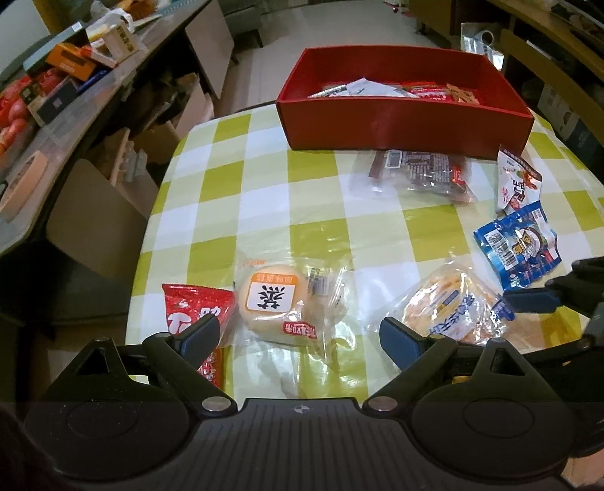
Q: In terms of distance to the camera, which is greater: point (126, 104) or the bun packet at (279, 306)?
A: point (126, 104)
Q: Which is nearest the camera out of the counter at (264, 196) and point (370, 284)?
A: point (370, 284)
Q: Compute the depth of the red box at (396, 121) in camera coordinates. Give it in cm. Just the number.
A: 25.6
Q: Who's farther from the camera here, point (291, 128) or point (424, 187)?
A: point (291, 128)
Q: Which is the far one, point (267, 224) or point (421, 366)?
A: point (267, 224)
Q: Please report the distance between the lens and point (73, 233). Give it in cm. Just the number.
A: 22.2
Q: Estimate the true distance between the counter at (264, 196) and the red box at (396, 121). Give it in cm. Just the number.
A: 16.3
